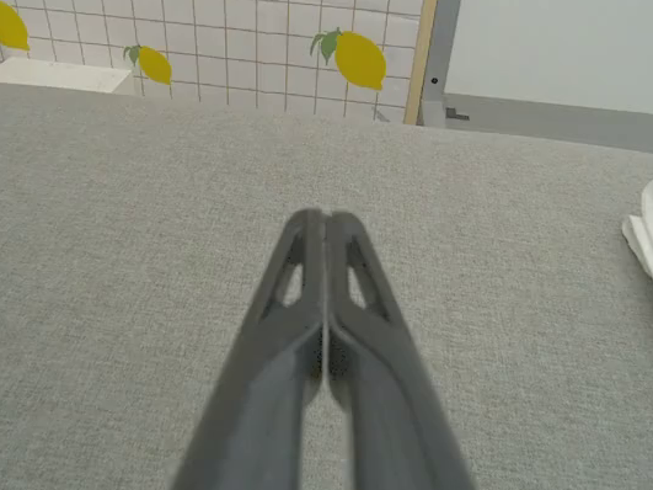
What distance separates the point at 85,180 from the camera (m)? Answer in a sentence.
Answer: In this image, the depth of the point at 85,180 is roughly 0.36m.
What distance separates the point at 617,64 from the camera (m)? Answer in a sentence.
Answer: In this image, the depth of the point at 617,64 is roughly 1.06m.
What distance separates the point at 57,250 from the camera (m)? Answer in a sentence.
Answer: In this image, the depth of the point at 57,250 is roughly 0.31m.
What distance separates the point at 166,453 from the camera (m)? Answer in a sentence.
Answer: In this image, the depth of the point at 166,453 is roughly 0.24m.
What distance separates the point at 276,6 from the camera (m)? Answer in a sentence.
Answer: In this image, the depth of the point at 276,6 is roughly 0.88m.
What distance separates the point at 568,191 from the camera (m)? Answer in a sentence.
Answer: In this image, the depth of the point at 568,191 is roughly 0.40m.
